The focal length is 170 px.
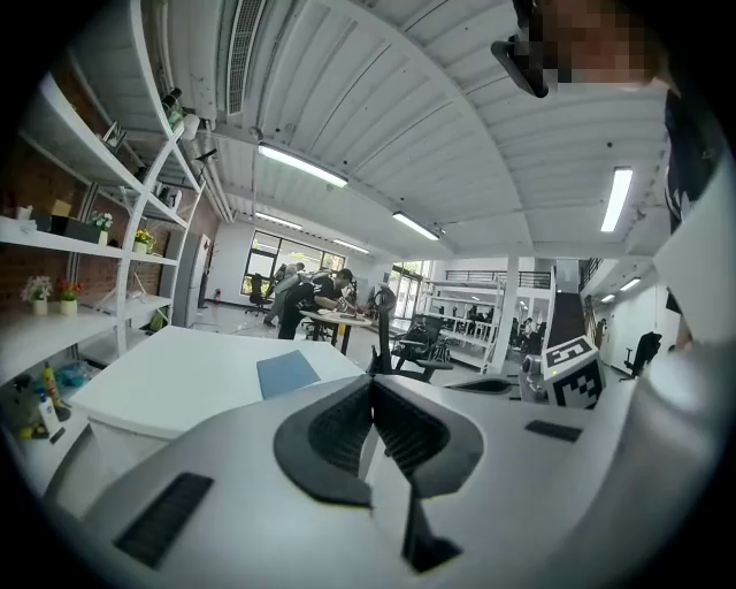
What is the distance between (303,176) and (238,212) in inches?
129.29

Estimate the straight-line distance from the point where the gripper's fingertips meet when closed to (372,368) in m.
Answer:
1.21

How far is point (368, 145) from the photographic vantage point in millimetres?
1762

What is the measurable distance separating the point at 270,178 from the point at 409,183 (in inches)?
98.89

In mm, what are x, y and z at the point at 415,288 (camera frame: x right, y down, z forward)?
(1328, -155, 4851)

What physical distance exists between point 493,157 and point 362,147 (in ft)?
5.02

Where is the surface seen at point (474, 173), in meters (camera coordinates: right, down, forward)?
(1.360, -1.561, 1.777)

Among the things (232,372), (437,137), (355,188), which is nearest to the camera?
(232,372)

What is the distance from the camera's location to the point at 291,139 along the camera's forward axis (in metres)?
1.73

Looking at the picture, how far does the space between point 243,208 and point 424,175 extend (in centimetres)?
478.4

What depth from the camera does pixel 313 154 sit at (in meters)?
2.01

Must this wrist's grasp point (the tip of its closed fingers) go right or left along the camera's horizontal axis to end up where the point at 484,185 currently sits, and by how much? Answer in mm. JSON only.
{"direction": "right", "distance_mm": 1598}

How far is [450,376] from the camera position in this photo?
2640mm

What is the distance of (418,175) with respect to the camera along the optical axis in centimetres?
213.1

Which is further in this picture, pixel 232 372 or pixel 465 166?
pixel 465 166

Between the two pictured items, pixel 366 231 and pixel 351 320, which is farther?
pixel 366 231

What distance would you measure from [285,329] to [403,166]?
105.24 inches

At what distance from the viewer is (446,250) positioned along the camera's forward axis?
14.510ft

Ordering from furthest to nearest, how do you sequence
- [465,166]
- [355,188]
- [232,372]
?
[355,188] → [465,166] → [232,372]

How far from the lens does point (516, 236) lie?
2.85 meters

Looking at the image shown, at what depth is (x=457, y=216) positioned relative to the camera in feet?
9.55

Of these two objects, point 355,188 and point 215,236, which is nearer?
point 355,188

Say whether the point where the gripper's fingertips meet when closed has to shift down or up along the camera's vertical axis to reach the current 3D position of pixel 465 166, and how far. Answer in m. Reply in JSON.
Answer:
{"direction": "up", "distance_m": 1.653}

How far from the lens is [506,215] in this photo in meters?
2.35

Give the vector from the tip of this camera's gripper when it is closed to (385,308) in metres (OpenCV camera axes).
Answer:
(0.100, 0.046, 1.005)

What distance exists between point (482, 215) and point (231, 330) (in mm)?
4950

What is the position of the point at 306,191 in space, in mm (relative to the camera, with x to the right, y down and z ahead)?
(-1221, -1994, 2997)
